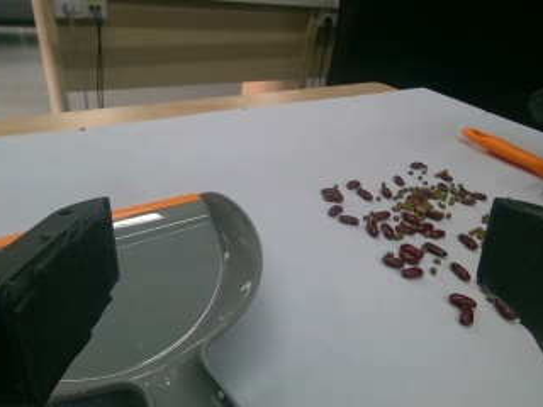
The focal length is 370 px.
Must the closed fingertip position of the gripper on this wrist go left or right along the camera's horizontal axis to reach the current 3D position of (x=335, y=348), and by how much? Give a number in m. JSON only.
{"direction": "right", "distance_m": 0.028}

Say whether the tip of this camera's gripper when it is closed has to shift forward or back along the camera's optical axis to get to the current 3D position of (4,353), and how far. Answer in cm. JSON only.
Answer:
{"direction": "back", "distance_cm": 5.7}

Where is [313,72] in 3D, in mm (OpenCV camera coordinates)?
(207, -659, 1853)

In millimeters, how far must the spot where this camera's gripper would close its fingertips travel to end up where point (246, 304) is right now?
79

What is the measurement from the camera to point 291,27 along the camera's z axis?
1696mm

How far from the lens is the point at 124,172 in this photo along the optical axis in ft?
1.032

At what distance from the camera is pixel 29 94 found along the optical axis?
222.2 cm

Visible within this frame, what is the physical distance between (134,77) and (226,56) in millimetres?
406

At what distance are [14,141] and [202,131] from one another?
7.15 inches

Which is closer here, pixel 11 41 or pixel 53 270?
pixel 53 270

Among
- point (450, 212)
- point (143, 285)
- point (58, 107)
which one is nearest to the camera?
point (143, 285)

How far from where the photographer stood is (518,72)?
89.4 centimetres

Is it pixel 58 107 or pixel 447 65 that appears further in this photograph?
pixel 58 107

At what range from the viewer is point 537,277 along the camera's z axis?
79mm

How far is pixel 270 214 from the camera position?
0.956 feet

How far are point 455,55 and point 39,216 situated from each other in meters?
1.117

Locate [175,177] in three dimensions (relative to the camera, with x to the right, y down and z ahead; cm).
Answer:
(-8.4, -2.3, 31.8)

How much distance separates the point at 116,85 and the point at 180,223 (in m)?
1.408

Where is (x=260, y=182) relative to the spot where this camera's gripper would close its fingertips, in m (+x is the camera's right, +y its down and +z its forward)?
(-0.016, -0.021, 0.219)

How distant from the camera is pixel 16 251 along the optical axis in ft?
0.206

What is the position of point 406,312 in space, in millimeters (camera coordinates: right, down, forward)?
(81, 66, 224)

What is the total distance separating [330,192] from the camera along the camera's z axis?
1.068 ft

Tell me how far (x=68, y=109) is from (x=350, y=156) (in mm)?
1400

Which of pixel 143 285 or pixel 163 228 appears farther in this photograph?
pixel 163 228

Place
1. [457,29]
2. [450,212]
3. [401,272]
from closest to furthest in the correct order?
1. [401,272]
2. [450,212]
3. [457,29]

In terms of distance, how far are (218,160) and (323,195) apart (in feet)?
0.352

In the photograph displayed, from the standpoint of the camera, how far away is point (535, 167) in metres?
0.424
